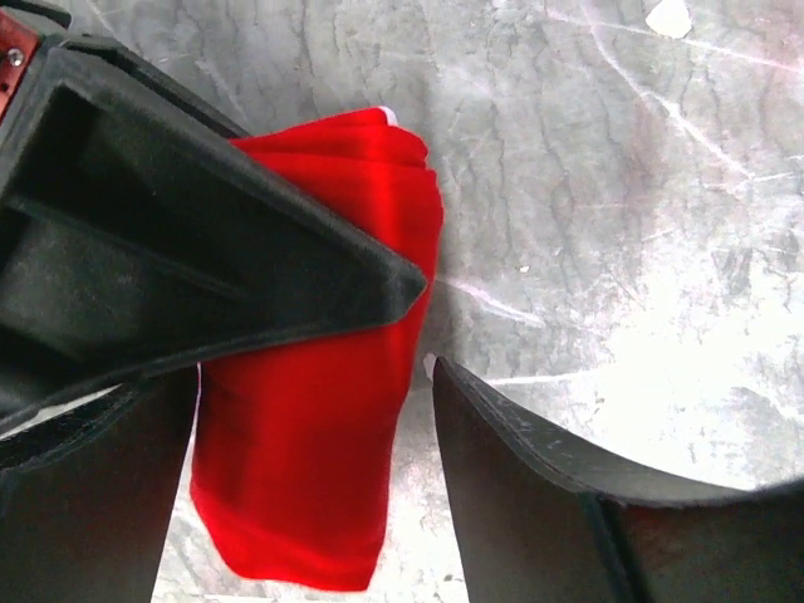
Q: What is the current distance between the fingertips and the red fabric at <308, 490>? I need it in cm. Roughly is fine.
A: It's 3cm.
